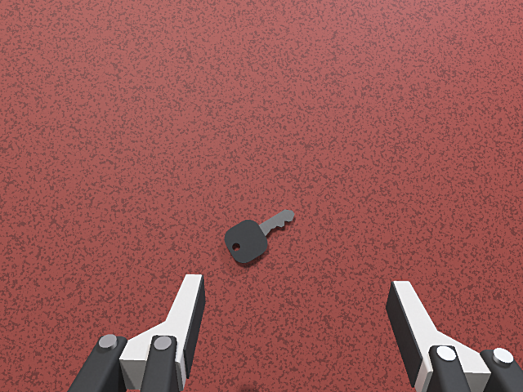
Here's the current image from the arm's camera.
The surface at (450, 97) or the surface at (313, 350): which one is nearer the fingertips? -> the surface at (313, 350)
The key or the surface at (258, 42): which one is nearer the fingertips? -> the key
